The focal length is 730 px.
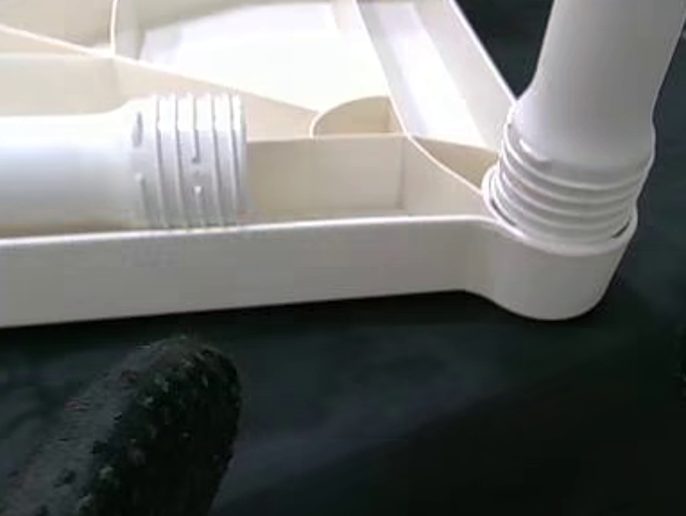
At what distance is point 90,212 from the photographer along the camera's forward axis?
0.208 m

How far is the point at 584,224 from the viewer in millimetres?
217

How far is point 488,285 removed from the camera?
22.9 cm

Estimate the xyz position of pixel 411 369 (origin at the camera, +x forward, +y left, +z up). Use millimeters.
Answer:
(217, -21, -34)

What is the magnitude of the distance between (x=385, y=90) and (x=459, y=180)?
0.195 ft

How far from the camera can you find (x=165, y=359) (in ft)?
0.292

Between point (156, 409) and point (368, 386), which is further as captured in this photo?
point (368, 386)

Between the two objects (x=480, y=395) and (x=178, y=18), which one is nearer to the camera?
(x=480, y=395)

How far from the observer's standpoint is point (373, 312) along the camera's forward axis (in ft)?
0.762

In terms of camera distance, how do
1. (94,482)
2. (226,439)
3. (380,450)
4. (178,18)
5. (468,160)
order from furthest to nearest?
1. (178,18)
2. (468,160)
3. (380,450)
4. (226,439)
5. (94,482)

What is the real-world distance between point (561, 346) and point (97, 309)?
0.456ft

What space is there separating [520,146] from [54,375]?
0.489 ft

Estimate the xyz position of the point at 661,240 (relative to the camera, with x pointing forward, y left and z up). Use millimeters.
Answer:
(271, -122, 7)

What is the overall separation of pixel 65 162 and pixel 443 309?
0.118m

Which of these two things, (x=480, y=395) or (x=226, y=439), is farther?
(x=480, y=395)

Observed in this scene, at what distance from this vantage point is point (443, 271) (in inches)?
8.83

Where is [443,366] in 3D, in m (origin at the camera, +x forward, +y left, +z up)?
(0.218, -0.030, -0.033)

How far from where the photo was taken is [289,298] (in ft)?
0.731

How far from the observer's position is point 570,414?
21.2 centimetres

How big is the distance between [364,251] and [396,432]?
0.053 metres

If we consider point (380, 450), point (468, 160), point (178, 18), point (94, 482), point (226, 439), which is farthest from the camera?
point (178, 18)

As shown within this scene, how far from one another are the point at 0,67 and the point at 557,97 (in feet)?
0.694

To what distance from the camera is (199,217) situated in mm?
211
